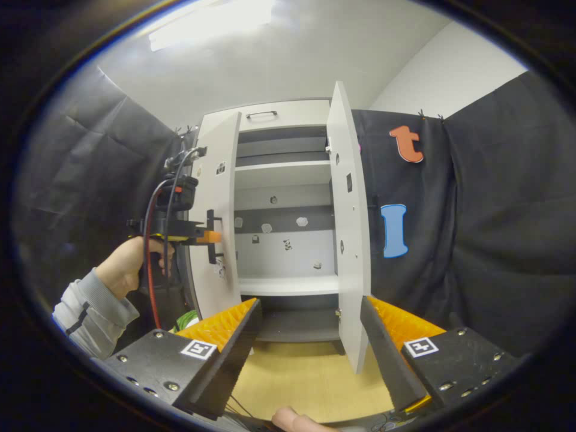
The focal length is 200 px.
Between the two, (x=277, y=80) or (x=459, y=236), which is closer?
(x=459, y=236)

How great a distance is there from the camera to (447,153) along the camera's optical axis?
680 millimetres

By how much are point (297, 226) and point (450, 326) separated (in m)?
1.068

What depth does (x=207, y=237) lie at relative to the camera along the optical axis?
32.8 centimetres

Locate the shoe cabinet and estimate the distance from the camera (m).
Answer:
[285, 228], 0.771 m

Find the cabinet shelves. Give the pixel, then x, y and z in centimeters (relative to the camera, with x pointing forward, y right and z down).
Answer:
(284, 175), at (63.2, -1.5, -15.4)

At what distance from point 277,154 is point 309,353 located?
88.9cm

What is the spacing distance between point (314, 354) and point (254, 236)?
0.575 m

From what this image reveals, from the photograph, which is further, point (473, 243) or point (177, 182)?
point (473, 243)

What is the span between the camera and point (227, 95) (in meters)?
1.403

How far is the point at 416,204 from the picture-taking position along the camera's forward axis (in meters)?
0.737

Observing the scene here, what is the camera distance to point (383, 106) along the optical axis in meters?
1.326

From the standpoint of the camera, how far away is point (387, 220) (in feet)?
2.453

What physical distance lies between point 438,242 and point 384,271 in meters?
0.327

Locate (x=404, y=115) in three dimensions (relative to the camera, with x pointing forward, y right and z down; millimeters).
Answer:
(728, 578, -604)

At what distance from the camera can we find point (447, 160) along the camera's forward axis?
0.678 m

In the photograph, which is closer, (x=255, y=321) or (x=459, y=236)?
(x=255, y=321)

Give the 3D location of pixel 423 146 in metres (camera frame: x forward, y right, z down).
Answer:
(0.720, 0.662, -0.404)

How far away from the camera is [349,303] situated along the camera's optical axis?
367 mm
